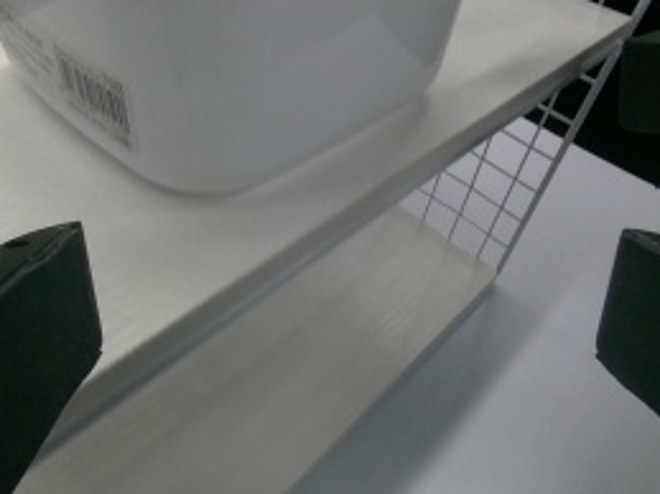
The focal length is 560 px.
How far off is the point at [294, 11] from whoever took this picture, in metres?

Approximately 0.118 metres.

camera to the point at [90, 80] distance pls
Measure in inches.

5.1 inches from the camera.

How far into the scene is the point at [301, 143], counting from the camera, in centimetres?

I'd say 15.0 centimetres.

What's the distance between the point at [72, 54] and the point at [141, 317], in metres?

Close to 0.065 metres.

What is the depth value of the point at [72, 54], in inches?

Around 5.0 inches.

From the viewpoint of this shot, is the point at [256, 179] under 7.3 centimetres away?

no

